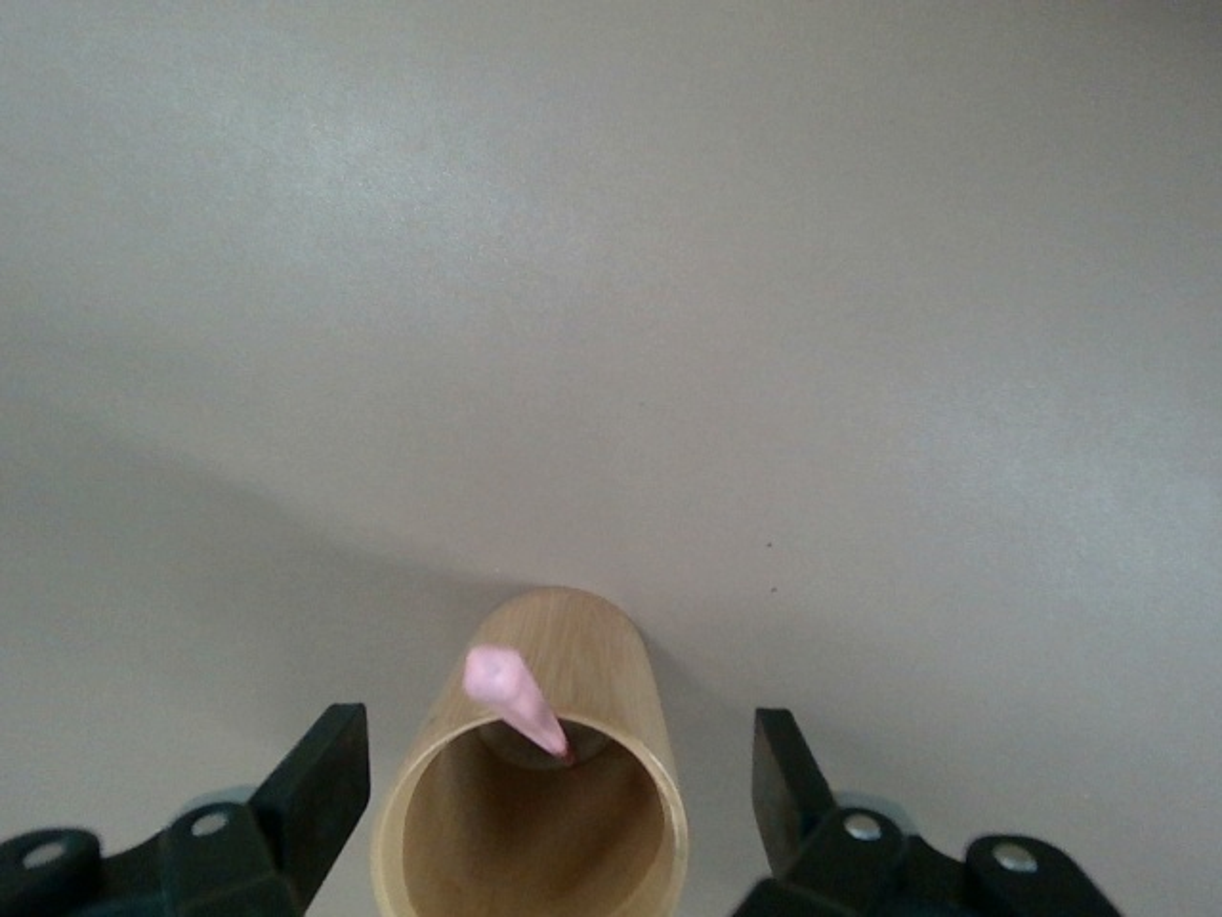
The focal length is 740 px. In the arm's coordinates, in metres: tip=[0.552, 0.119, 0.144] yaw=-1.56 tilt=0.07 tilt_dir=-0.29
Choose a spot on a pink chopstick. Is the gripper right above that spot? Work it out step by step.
Pink chopstick: at (514, 698)
Where the gripper would land: (571, 683)
Error right in the image ≈ -0.005 m
Error up in the image ≈ 0.028 m (measured parallel to the ground, though from here the point appears below the landing spot)
Image right, in the arm's axes = (cos(yaw), sin(yaw)) = (cos(-1.56), sin(-1.56)) = (0.011, -1.000)
Image up, in the arm's axes = (-sin(yaw), cos(yaw)) = (1.000, 0.011)
Move = error right × image right + error up × image up = -0.005 × (0.011, -1.000) + 0.028 × (1.000, 0.011) = (0.028, 0.005) m
Goal = tip + move = (0.552, 0.119) + (0.028, 0.005) = (0.580, 0.124) m
Distance to move = √(0.028² + 0.005²) = 0.028 m
Lined up (within 0.02 m)? 0.028 ≥ 0.02, so no
